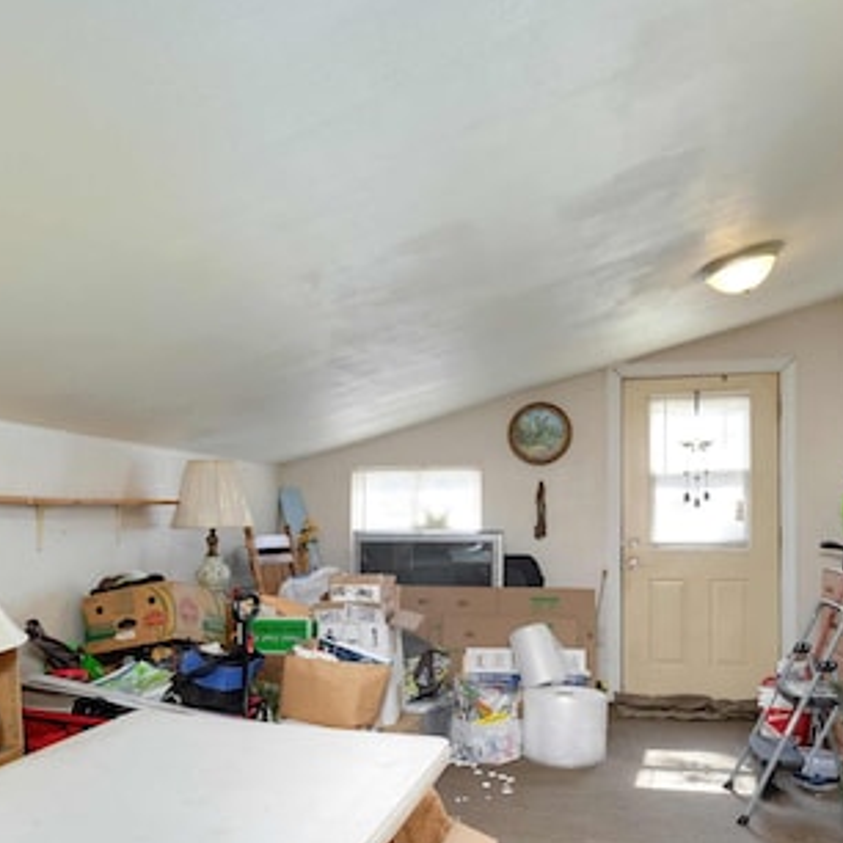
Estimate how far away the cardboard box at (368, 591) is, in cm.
370.0
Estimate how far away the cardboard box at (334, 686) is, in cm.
246.3
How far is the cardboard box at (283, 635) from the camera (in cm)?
288.5
